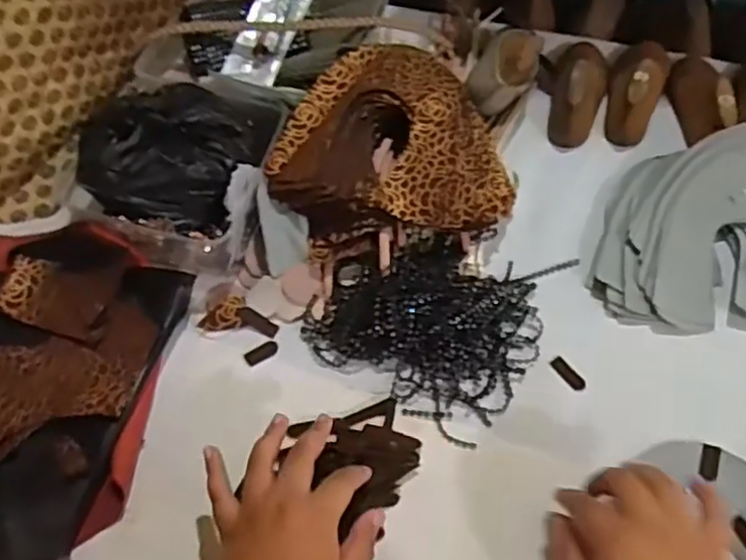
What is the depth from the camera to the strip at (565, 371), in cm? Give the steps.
Opposite edges: (553, 359), (584, 389)
Actual span across the view ≈ 3.3 cm
Span in pixels = √((584 - 553)² + (389 - 359)²) = 43 px
Focal length ≈ 690 px
Distance = focal length × actual span / span in pixels = 690 × 3.3 / 43 = 53.0 cm
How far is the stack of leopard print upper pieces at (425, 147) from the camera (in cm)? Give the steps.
Opposite edges: (265, 175), (508, 175)
Actual span across the view ≈ 20.9 cm
Span in pixels = 508 - 265 = 243 px
Distance = focal length × actual span / span in pixels = 690 × 20.9 / 243 = 59.3 cm
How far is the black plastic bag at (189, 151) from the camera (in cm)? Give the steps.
Opposite edges: (99, 109), (258, 165)
Actual span across the view ≈ 14.3 cm
Span in pixels = √((258 - 99)² + (165 - 109)²) = 169 px
Distance = focal length × actual span / span in pixels = 690 × 14.3 / 169 = 58.4 cm
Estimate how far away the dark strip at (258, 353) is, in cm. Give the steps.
Opposite edges: (245, 361), (277, 344)
Actual span across the view ≈ 3.0 cm
Span in pixels = √((277 - 245)² + (361 - 344)²) = 36 px
Distance = focal length × actual span / span in pixels = 690 × 3.0 / 36 = 57.5 cm
